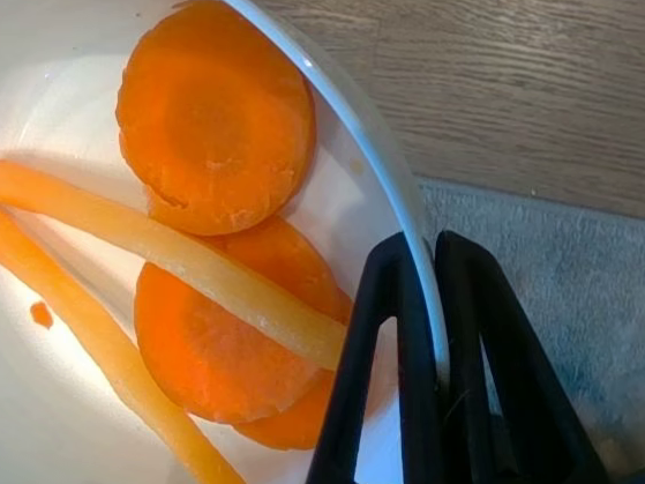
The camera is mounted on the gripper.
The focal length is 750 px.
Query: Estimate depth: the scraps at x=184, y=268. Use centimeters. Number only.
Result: 13.7
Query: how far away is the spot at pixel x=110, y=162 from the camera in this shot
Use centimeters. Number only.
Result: 15.5
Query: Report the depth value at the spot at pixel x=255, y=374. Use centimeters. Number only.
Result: 14.1
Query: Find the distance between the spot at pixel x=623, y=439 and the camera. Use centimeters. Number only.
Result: 75.7
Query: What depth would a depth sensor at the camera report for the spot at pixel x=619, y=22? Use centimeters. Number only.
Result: 69.0
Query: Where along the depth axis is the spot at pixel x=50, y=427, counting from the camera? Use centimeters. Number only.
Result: 16.3
